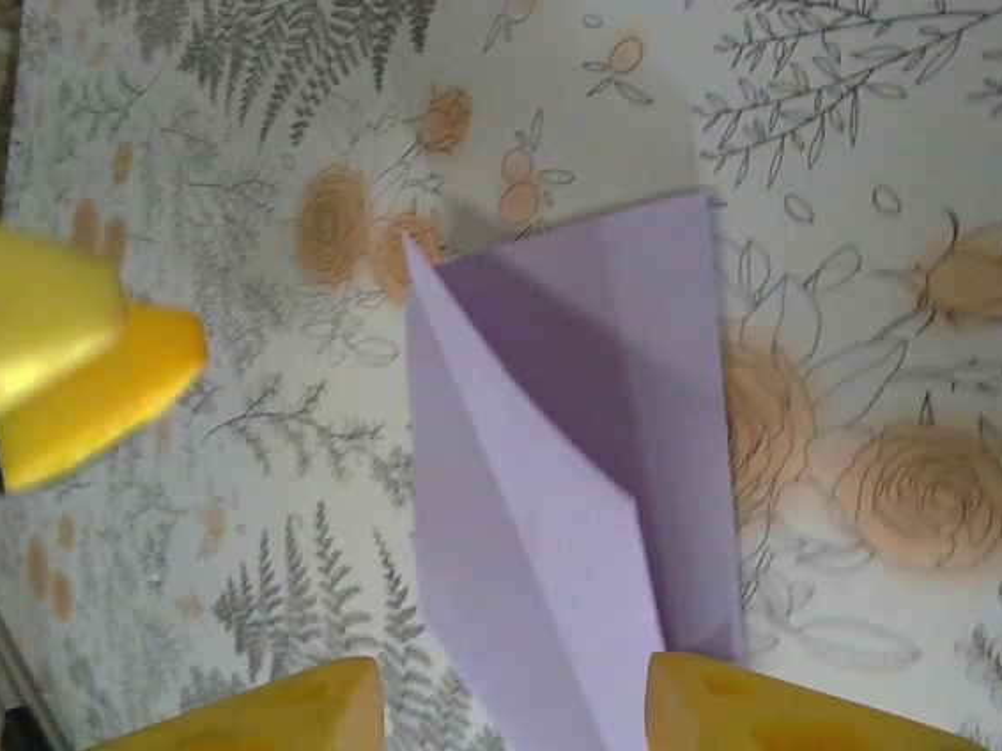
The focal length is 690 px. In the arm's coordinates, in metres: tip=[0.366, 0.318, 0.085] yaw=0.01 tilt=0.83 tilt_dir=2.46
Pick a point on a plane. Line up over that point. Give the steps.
Plane: at (554, 514)
Going straight down, the gripper lands at: (720, 602)
Offset right in the image ≈ -0.042 m
Offset up in the image ≈ 0.016 m
Image right, in the arm's axes = (cos(yaw), sin(yaw)) = (cos(0.01), sin(0.01)) = (1.000, 0.010)
Image up, in the arm's axes = (-sin(yaw), cos(yaw)) = (-0.010, 1.000)
Move = offset right × image right + offset up × image up = -0.042 × (1.000, 0.010) + 0.016 × (-0.010, 1.000) = (-0.042, 0.016) m
New position = tip + move = (0.366, 0.318) + (-0.042, 0.016) = (0.324, 0.334) m
Length of the move = √((-0.042)² + 0.016²) = 0.045 m
Already lined up (within 0.02 m)? 0.045 ≥ 0.02, so no
